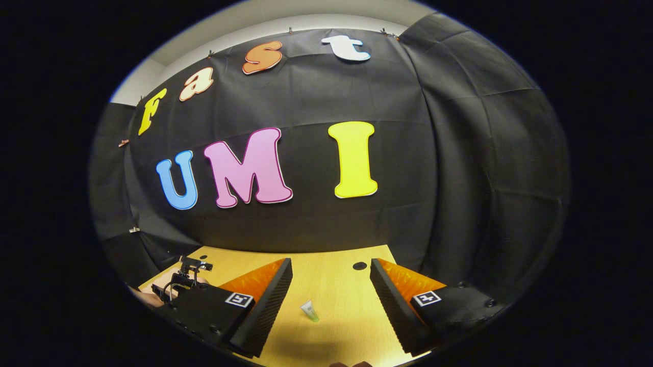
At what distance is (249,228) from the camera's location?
65.1 centimetres

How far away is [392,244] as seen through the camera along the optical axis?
682 mm

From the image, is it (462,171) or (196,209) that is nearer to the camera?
(462,171)

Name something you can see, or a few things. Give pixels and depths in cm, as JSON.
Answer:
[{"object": "small green-capped tube", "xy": [309, 311], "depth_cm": 28.1}]

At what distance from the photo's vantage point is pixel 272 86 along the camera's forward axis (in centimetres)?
50.5

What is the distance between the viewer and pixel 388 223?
64.9 cm

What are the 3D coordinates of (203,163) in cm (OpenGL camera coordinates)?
(-54.3, 11.9, -56.0)

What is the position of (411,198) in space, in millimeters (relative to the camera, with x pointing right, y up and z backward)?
(350, -49, -618)

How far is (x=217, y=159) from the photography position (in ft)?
1.821

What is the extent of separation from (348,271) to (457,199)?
551mm

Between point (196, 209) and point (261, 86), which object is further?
point (196, 209)

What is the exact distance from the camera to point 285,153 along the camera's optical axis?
0.566 metres

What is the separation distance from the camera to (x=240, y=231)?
0.660 meters

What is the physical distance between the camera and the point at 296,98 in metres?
0.519

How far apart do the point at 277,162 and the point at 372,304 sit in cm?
63.3

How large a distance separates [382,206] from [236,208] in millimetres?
612

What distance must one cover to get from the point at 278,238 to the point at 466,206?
81.8 cm
